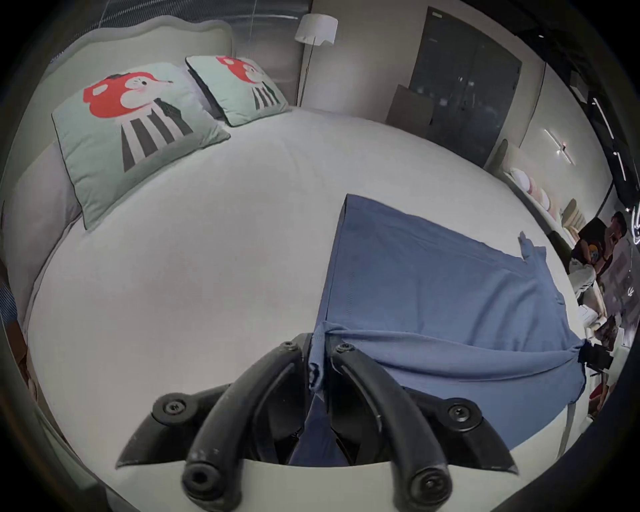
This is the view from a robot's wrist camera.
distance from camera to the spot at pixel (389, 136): 0.65m
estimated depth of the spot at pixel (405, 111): 1.23m
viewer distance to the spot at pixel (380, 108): 1.80m
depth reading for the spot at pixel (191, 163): 0.31m
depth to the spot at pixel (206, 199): 0.24m
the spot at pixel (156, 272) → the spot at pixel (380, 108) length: 2.63m
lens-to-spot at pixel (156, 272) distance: 0.15m
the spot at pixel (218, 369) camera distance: 0.11m
